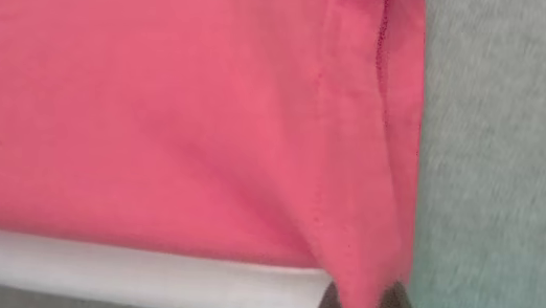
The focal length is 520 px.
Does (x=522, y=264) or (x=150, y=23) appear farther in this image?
(x=150, y=23)

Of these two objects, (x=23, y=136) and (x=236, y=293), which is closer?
(x=236, y=293)

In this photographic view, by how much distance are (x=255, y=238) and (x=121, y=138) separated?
5.3cm

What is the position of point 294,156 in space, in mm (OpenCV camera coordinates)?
(6, 1, 138)

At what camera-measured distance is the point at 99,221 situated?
156mm

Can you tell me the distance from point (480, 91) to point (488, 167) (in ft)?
0.092

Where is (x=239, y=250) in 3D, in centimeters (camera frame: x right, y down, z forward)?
(-0.9, 2.6, 14.3)

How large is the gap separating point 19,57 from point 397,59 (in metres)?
0.120

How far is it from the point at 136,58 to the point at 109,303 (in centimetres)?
7.7

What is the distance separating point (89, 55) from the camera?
17.9 cm

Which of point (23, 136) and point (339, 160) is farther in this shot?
point (23, 136)

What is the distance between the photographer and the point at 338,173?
0.134 metres

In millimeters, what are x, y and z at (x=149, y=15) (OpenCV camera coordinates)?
(-37, -42, 176)

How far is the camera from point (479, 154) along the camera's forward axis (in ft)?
0.540

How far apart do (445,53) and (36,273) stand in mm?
149

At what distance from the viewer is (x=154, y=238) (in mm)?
150

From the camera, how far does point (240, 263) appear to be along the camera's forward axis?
0.142m

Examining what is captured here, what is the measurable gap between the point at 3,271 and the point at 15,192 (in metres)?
0.024

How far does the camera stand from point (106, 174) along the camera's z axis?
0.531 feet

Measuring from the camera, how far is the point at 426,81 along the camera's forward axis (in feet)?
0.589

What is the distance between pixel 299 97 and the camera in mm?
151
